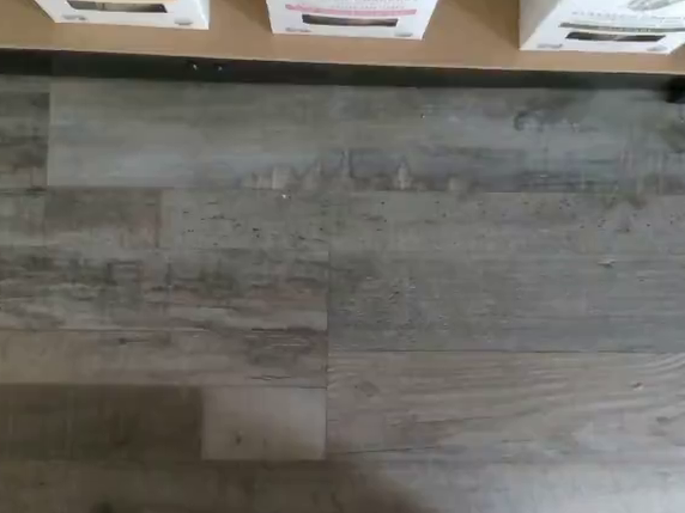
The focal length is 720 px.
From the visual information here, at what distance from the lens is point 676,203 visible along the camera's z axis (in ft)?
2.135

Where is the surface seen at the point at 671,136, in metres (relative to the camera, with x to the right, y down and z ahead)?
(0.295, -0.107, 0.655)

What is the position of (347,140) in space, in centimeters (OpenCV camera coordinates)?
(0.5, -10.4, 64.5)

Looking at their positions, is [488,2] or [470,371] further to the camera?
[470,371]

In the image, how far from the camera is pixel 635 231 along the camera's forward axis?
25.50 inches

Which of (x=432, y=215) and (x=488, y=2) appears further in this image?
(x=432, y=215)

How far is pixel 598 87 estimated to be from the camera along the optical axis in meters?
0.646

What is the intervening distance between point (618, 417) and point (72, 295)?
0.488 meters

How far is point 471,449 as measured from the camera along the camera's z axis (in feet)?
2.069

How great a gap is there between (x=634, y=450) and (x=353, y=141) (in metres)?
0.367

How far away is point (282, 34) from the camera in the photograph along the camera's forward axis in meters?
0.576

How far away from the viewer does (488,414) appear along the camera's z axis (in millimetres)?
633

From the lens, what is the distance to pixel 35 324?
0.625 m

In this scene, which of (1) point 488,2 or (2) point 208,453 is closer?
(1) point 488,2

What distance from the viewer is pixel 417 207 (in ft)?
2.108

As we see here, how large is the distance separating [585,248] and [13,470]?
1.746ft

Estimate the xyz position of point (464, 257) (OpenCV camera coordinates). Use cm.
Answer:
(10.8, 0.1, 64.0)

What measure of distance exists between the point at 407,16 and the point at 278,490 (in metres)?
0.403

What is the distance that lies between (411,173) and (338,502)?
11.61 inches

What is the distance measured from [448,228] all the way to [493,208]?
0.147 feet

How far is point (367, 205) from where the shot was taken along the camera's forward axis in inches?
25.24
